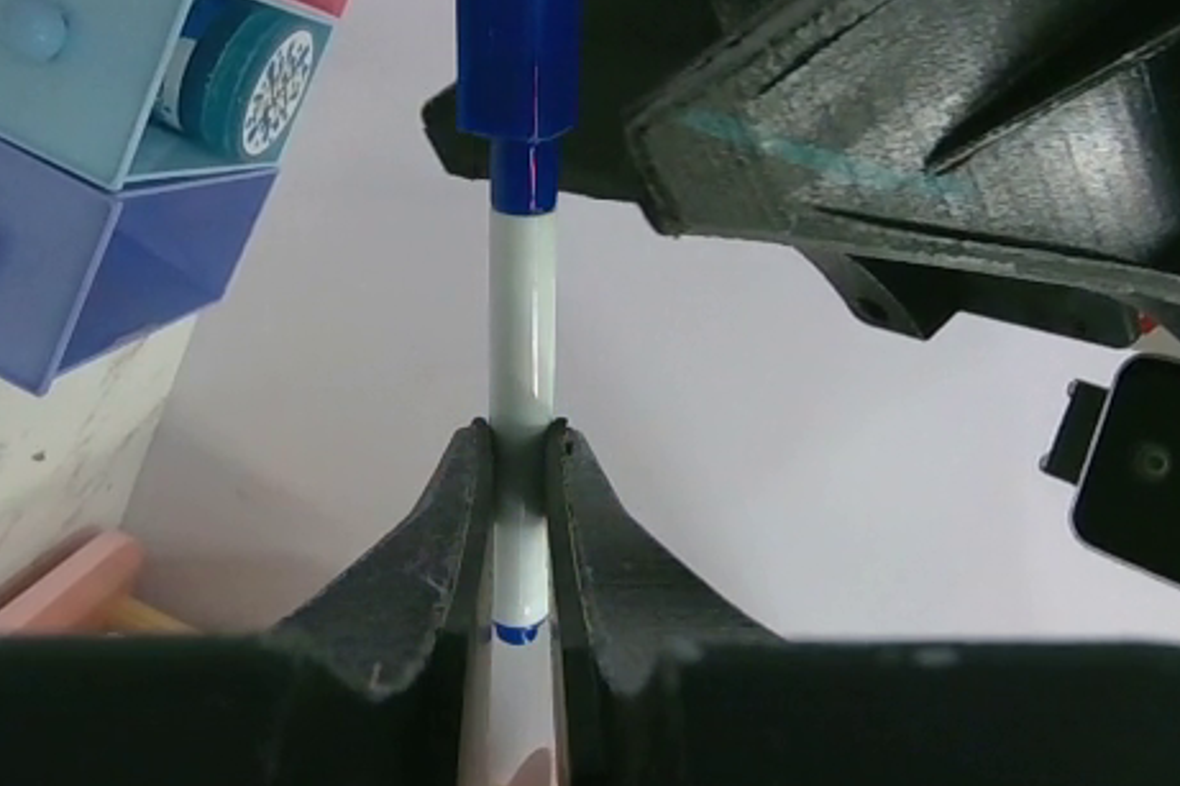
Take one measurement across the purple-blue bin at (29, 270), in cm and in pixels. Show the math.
Real span ≈ 7.3 cm
Edges: (29, 389), (71, 178)
Apparent span = sqrt((71 - 29)^2 + (389 - 178)^2) = 215 px
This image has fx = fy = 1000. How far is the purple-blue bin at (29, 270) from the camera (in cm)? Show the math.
Distance = focal length * real span / apparent span = 1000 * 7.3 / 215 = 34.0 cm
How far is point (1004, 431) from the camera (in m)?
0.665
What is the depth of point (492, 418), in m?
0.140
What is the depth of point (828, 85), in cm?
10.3
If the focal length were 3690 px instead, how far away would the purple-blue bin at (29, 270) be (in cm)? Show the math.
Distance = focal length * real span / apparent span = 3690 * 7.3 / 215 = 125.3 cm
